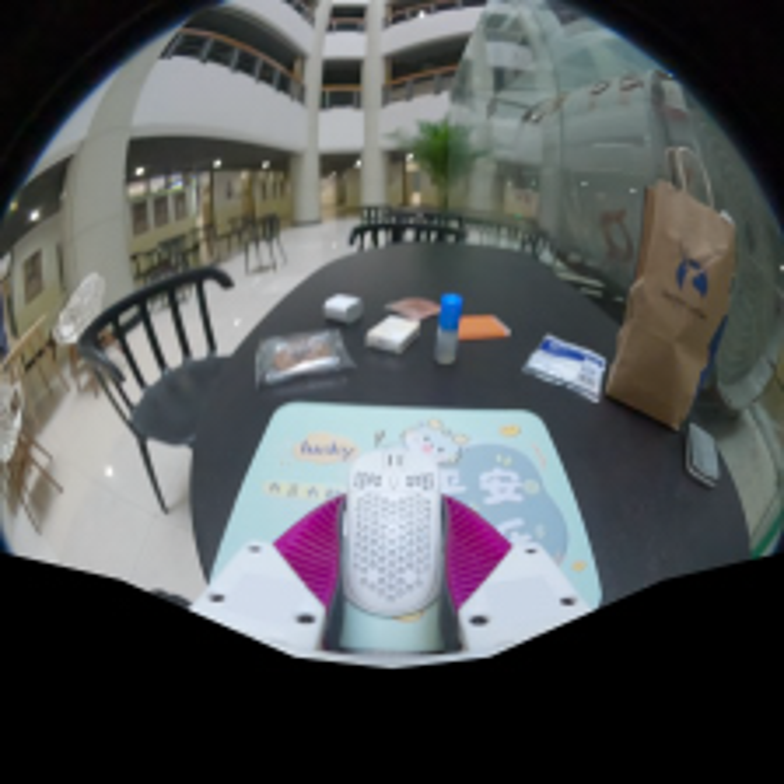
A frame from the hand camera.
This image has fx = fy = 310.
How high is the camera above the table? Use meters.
Approximately 0.189 metres.
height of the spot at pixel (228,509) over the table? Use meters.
Approximately 0.000 metres.
